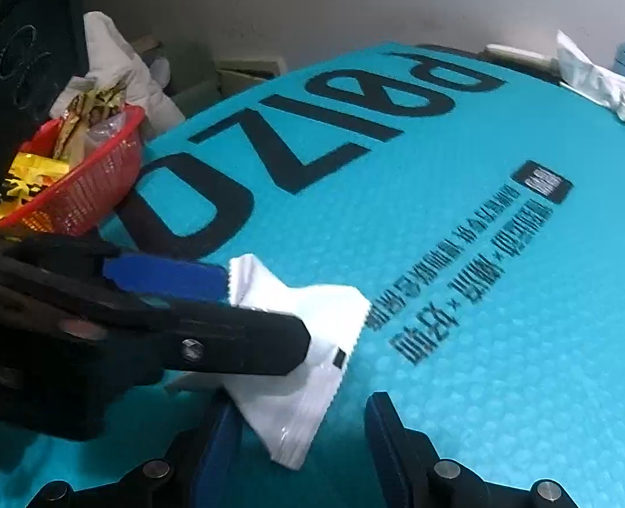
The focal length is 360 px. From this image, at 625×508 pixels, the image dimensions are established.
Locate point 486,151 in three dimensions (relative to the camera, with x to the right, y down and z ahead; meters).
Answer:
(0.125, -0.078, 0.229)

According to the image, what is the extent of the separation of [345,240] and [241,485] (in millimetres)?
126

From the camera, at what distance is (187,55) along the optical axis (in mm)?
1027

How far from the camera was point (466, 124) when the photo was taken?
0.857ft

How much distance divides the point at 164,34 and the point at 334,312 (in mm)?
1621

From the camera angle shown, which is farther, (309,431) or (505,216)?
(505,216)

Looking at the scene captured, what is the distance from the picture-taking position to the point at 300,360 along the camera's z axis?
0.344ft

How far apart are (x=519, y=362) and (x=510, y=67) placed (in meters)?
0.425

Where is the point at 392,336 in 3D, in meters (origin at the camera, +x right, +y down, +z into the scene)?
(0.033, 0.033, 0.141)

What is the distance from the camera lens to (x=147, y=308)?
7.2cm

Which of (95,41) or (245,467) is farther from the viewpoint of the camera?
(95,41)

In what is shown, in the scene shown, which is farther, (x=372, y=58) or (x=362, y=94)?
(x=372, y=58)

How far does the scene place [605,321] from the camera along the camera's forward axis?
12.4 centimetres

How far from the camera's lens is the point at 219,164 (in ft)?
0.881

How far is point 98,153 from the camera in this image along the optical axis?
202 mm

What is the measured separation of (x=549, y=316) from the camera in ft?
0.436

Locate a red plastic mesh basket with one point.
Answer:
[101,191]

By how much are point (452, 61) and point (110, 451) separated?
0.502m
